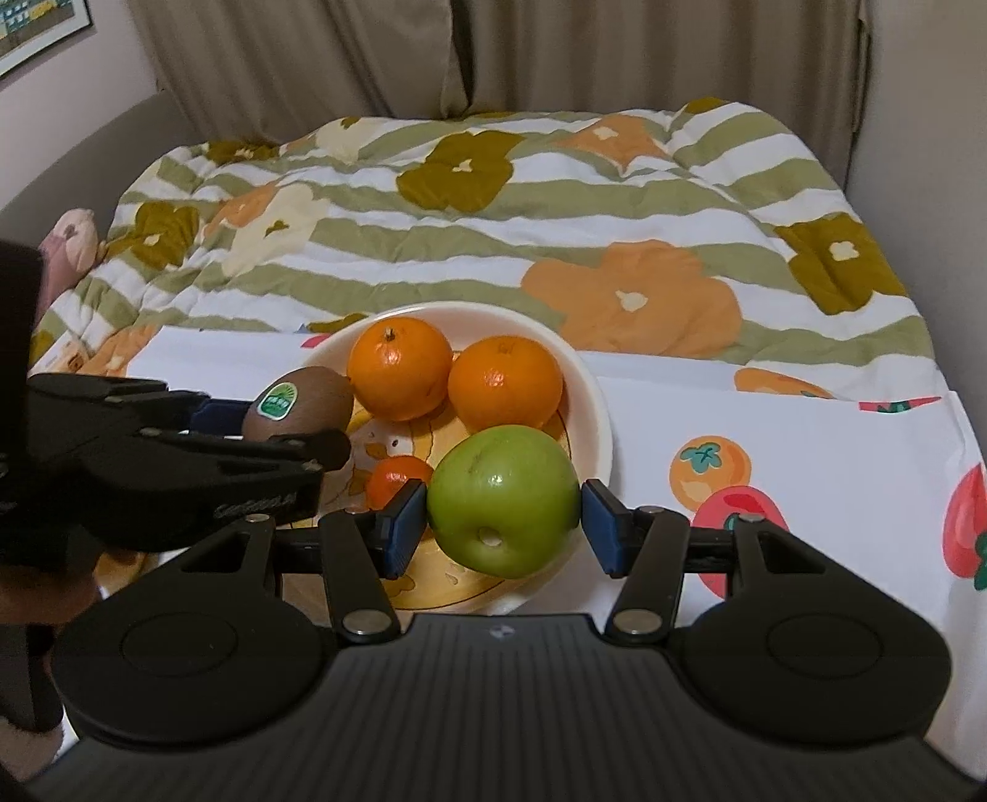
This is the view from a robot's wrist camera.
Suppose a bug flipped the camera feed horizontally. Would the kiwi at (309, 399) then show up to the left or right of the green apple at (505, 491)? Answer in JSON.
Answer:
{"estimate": "right"}
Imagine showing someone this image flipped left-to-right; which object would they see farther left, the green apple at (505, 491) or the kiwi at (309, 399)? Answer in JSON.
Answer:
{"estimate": "the green apple"}
